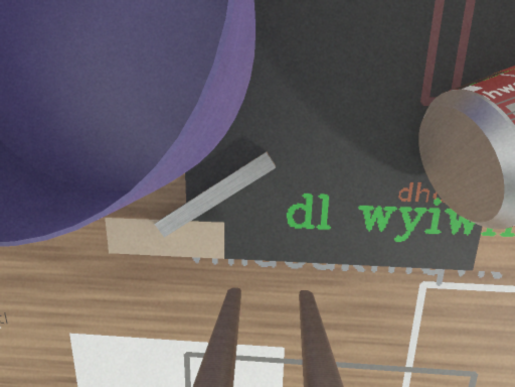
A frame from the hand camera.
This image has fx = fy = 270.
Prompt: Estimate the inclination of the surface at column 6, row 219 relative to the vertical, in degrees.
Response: ~1°

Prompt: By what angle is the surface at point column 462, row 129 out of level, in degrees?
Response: ~90°

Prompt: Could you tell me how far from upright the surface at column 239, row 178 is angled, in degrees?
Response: ~89°

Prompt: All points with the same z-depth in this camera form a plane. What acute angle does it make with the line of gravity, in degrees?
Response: ~77°

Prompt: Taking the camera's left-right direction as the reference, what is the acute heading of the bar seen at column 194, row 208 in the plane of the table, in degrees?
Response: ~33°

